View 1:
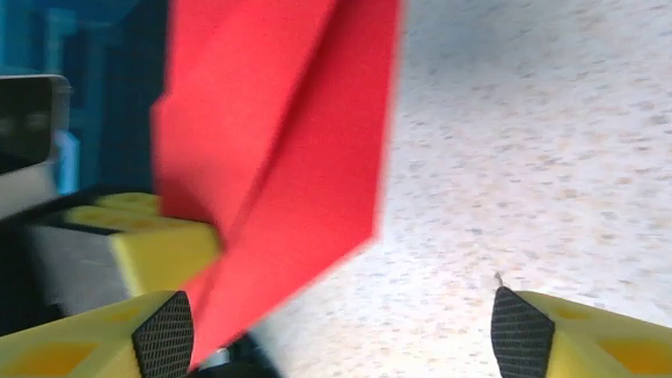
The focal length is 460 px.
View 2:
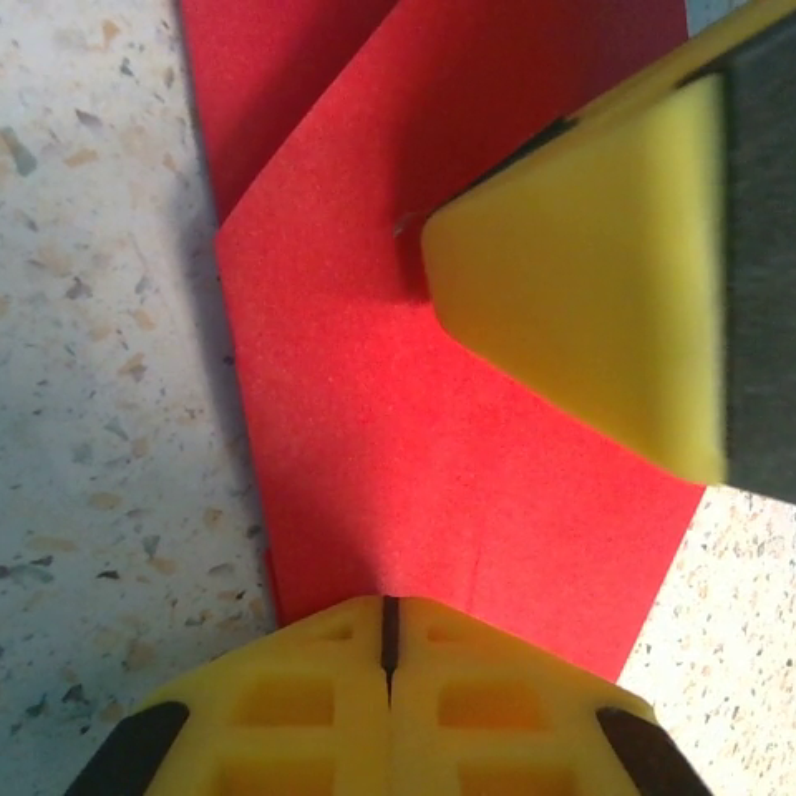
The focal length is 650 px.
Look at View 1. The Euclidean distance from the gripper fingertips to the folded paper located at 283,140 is 9.8 cm.
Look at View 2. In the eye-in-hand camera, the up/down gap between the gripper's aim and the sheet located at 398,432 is 2.7 cm up.
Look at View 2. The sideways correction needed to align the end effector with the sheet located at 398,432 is 0.1 cm right.
